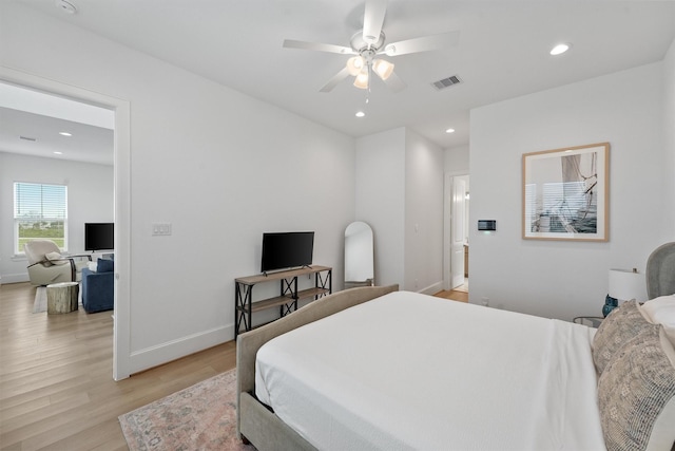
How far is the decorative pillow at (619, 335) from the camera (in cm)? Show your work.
Endpoints: (639, 307), (592, 356)
Real size: about 33.8 cm
Apparent size = sqrt((639 - 592)^2 + (356 - 307)^2) = 68 px
Focal length: about 280 px
Distance from the camera = focal length * real size / apparent size = 280 * 33.8 / 68 = 139.2 cm
